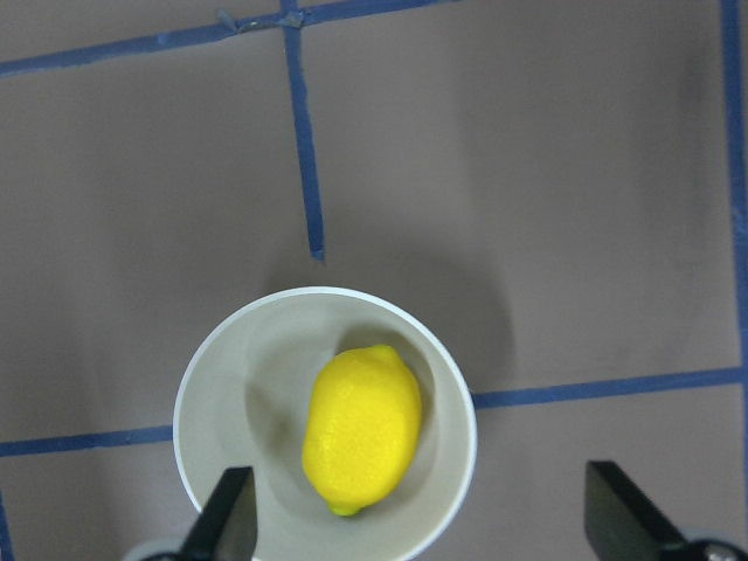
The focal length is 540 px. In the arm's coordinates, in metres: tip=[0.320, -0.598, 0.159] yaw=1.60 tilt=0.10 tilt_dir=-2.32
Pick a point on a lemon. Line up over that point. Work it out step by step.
Lemon: pixel (365, 402)
Spot straight below the gripper: (418, 370)
Gap right in the picture ≈ -0.028 m
Gap up in the picture ≈ -0.011 m
Picture right, in the arm's axes = (cos(yaw), sin(yaw)) = (cos(1.60), sin(1.60)) = (-0.029, 1.000)
Picture up, in the arm's axes = (-sin(yaw), cos(yaw)) = (-1.000, -0.029)
Move = gap right * picture right + gap up * picture up = -0.028 * (-0.029, 1.000) + (-0.011) * (-1.000, -0.029) = (0.012, -0.028) m
Goal = tip + move = (0.320, -0.598) + (0.012, -0.028) = (0.332, -0.626) m
Length of the move = sqrt(0.012^2 + (-0.028)^2) = 0.030 m
Lined up before moving (within 0.02 m)? 0.030 >= 0.02, so no
